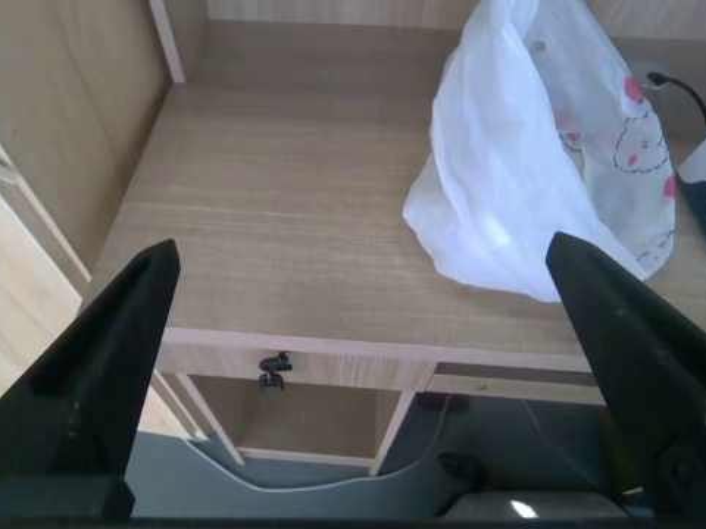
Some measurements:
What's the distance from my viewpoint to the point at <180, 209>?
[A] 31 cm
[B] 62 cm
[C] 44 cm
[C]
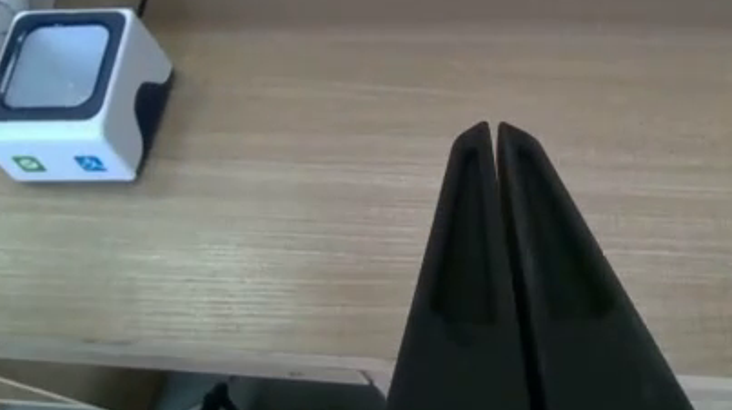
What's the distance from my viewpoint to the point at <164, 164>?
[A] 11 cm
[B] 22 cm
[C] 45 cm
[C]
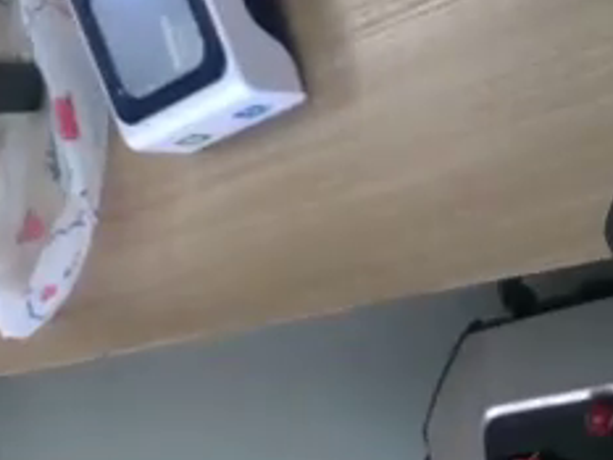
What's the distance from my viewpoint to the point at <177, 369>?
[A] 248 cm
[B] 157 cm
[B]
